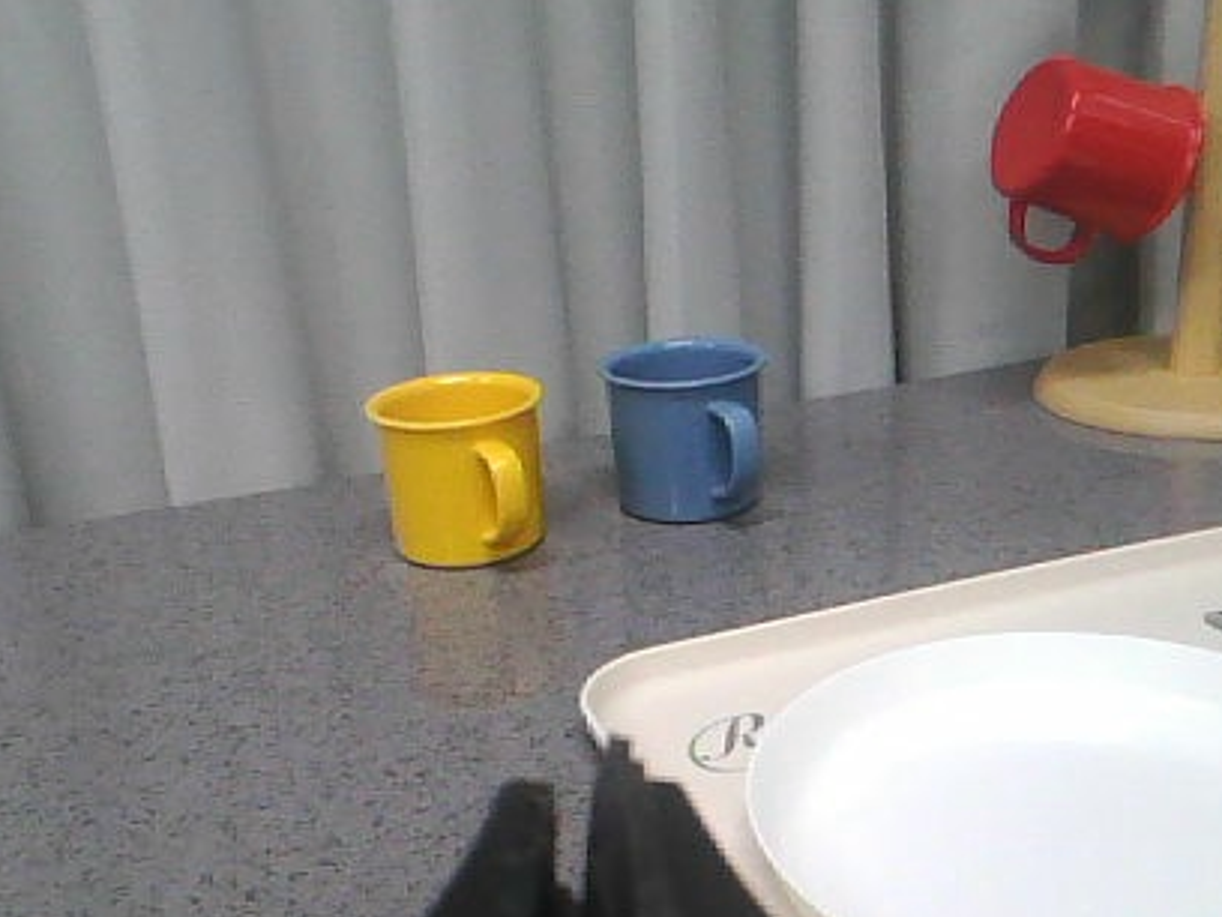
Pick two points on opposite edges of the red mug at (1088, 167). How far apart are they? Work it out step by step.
Actual span ≈ 9.6 cm
Edges: (992, 141), (1185, 194)
Span in the image = √((1185 - 992)² + (194 - 141)²) = 200 px
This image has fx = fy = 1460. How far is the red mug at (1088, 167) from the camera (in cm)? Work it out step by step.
Distance = focal length · actual span / span in the image = 1460 · 9.6 / 200 = 70.1 cm
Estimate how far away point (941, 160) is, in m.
0.807
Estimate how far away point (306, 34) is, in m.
0.703
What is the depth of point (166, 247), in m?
0.696
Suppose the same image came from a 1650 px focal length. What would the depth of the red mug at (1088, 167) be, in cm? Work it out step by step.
Distance = focal length · actual span / span in the image = 1650 · 9.6 / 200 = 79.2 cm
